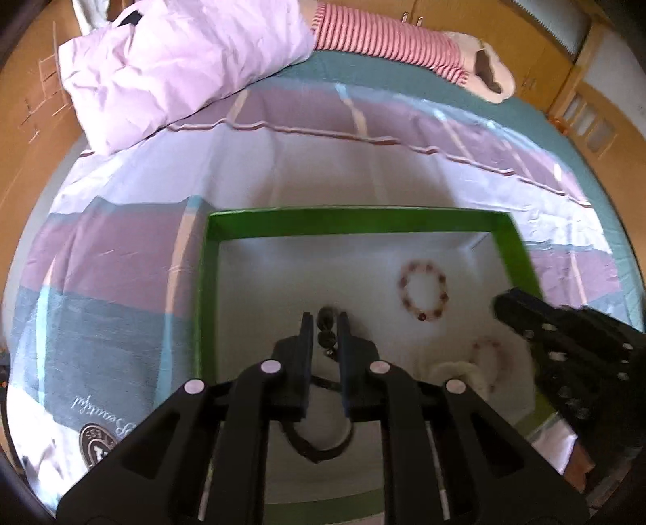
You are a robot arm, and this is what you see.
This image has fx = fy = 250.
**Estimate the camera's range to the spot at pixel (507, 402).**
17.5 cm, roughly.

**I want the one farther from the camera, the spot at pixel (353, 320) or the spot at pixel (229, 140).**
The spot at pixel (229, 140), by depth.

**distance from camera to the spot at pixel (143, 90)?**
Maybe 24.1 cm.

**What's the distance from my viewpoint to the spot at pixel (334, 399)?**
It's roughly 17.2 cm from the lens.

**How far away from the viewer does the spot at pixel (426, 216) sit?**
18.8 cm from the camera.

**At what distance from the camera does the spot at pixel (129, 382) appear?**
About 14.9 cm.

